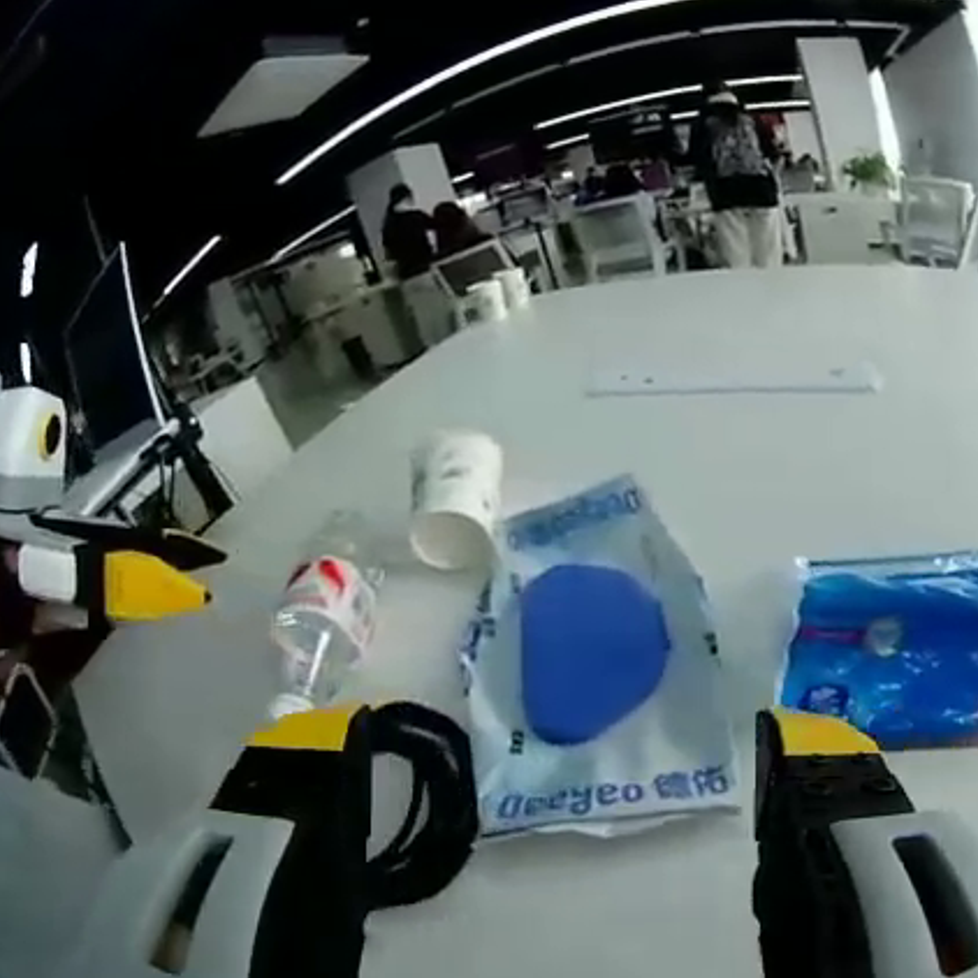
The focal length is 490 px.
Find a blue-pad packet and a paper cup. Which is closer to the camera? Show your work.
Blue-pad packet: at (921, 647), depth ≈ 16.6 cm
Paper cup: at (457, 466), depth ≈ 32.6 cm
Compare the depths: 16.6 < 32.6
Answer: blue-pad packet
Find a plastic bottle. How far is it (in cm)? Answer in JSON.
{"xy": [330, 601], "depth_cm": 25.9}
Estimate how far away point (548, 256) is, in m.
3.35
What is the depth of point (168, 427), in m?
0.44
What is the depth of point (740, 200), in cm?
207.9
